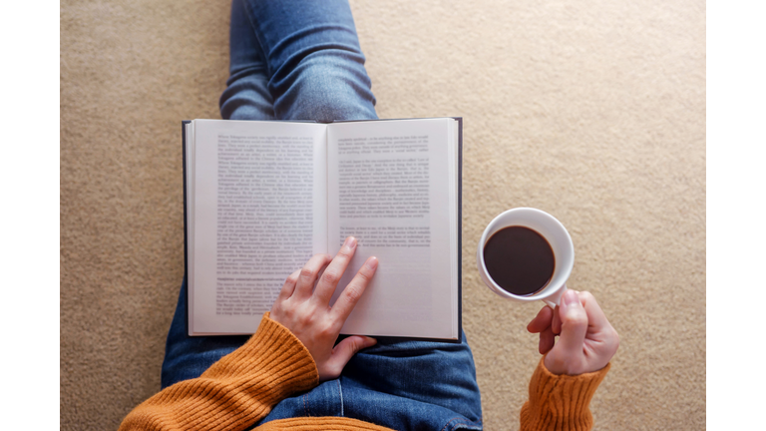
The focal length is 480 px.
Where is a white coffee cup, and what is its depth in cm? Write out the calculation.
Position in the image: (553, 239)
Opposite edges: (503, 213), (563, 293)
Apparent size = sqrt((563 - 503)^2 + (293 - 213)^2) = 100 px
True size ≈ 9.1 cm
Distance = focal length * true size / apparent size = 480 * 9.1 / 100 = 43.7 cm
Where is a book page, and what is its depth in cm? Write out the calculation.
Position in the image: (397, 222)
Opposite edges: (385, 121), (411, 334)
Apparent size = sqrt((411 - 385)^2 + (334 - 121)^2) = 215 px
True size ≈ 21.6 cm
Distance = focal length * true size / apparent size = 480 * 21.6 / 215 = 48.2 cm
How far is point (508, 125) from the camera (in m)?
0.688
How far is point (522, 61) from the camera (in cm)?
69.6
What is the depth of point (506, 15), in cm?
70.4
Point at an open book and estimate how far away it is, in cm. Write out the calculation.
Position in the image: (317, 212)
Opposite edges: (186, 212), (459, 225)
Apparent size = sqrt((459 - 186)^2 + (225 - 212)^2) = 273 px
True size ≈ 27.7 cm
Distance = focal length * true size / apparent size = 480 * 27.7 / 273 = 48.7 cm
